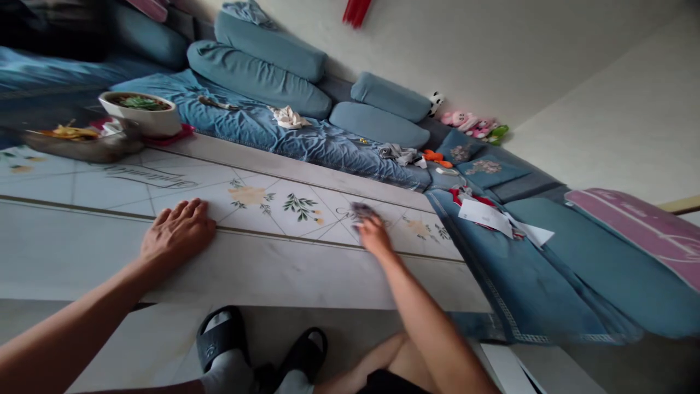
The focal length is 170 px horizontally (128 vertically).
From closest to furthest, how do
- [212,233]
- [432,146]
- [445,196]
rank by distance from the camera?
[212,233] → [445,196] → [432,146]

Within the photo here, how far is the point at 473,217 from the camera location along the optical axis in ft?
3.27

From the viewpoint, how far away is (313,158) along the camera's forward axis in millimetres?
1003

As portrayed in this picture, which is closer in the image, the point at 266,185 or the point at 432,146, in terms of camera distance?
the point at 266,185

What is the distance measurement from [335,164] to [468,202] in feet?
2.96

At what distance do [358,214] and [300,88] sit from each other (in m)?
1.22

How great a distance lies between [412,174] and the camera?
116.1 cm

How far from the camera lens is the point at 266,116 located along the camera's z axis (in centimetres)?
102.0

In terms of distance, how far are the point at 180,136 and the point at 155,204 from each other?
34.6 cm

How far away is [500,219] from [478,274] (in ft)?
1.63

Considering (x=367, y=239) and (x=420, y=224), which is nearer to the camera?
(x=367, y=239)

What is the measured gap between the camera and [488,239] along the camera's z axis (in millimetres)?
896

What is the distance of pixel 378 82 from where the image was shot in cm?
117.9

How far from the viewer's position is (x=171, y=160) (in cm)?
47.8

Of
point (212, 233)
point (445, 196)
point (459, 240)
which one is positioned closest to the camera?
point (212, 233)

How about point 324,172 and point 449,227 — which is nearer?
point 324,172

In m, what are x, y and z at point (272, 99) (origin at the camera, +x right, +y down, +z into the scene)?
(-0.467, -0.856, 1.142)

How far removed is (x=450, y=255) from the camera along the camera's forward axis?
0.60m

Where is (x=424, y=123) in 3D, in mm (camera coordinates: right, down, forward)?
(725, -845, 1497)

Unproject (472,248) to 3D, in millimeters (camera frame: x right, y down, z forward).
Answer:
(654, 350, 855)

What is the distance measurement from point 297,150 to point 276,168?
16.18 inches

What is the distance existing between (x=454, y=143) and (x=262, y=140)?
1.63 meters

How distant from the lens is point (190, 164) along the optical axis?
0.49 metres
